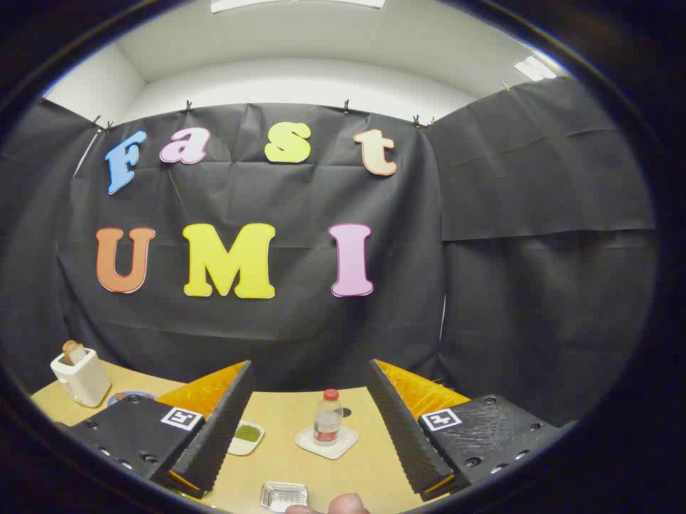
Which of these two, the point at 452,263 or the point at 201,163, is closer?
the point at 201,163

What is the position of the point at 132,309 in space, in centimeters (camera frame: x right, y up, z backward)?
(-76.0, -22.0, -54.8)

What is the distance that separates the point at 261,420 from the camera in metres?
0.442

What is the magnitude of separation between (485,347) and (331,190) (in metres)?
0.901

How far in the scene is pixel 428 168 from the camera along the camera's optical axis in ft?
3.136

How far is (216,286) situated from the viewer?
0.682 meters

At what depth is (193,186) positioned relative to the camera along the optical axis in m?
0.691

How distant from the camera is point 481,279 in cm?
75.1

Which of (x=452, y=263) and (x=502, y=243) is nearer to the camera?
(x=502, y=243)

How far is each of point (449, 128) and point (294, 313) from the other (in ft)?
3.802

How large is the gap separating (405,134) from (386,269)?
775mm

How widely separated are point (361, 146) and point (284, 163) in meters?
0.359

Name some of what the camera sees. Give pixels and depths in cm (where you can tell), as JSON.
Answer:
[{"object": "blue-rimmed dish", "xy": [147, 396]}, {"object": "small shiny metal tray", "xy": [283, 496]}, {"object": "white square coaster", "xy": [326, 442]}, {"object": "tan wooden table", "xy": [285, 414], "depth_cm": 49.5}]

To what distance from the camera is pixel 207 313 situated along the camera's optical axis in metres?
0.656

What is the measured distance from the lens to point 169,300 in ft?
2.014

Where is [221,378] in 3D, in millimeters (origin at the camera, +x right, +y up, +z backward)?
(-67, -80, -100)

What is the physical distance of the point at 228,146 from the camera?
753mm
